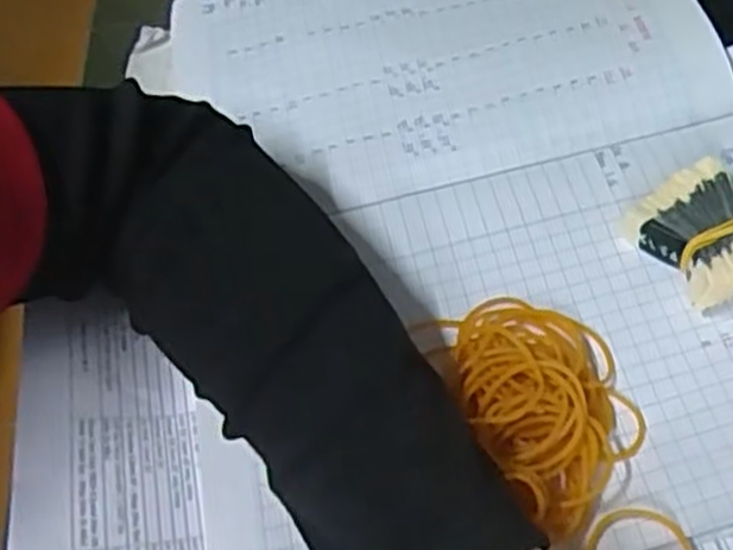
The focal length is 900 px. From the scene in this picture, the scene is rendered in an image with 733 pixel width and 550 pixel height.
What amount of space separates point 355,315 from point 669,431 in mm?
120

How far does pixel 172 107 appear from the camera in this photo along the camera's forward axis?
360 mm

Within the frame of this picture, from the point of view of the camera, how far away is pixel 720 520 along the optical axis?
294 millimetres

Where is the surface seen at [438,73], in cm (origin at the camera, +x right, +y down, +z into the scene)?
(3.3, -9.3, 40.8)

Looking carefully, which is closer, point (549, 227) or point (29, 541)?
point (29, 541)

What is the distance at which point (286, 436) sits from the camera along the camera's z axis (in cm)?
29.4

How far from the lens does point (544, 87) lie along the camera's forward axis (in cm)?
39.0

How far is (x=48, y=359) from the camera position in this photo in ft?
1.147

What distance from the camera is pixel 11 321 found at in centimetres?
116.8

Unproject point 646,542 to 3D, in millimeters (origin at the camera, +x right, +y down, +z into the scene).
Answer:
(92, 88, 294)

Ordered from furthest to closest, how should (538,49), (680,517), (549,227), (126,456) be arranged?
(538,49), (549,227), (126,456), (680,517)

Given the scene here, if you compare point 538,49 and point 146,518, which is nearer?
point 146,518

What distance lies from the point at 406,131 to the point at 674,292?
135 millimetres

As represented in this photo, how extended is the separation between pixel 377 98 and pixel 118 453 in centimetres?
18.6

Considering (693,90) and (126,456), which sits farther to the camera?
(693,90)

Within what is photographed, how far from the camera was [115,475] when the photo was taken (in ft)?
1.069

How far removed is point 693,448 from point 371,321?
0.122 m

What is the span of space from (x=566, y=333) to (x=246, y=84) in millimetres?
197

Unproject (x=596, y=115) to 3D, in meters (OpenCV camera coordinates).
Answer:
(0.101, -0.070, 0.384)

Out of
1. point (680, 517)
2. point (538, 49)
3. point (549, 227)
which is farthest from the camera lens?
point (538, 49)

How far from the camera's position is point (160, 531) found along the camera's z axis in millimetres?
317

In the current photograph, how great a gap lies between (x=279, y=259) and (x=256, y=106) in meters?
0.131

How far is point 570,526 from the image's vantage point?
0.297m
